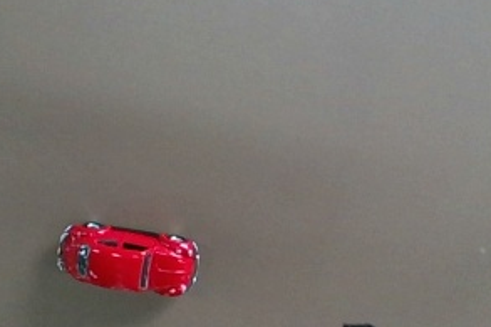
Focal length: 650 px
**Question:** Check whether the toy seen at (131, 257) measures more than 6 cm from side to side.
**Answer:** no

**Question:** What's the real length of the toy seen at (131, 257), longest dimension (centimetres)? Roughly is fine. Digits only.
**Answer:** 11

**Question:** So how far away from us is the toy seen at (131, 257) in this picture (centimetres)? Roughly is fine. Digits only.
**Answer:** 50

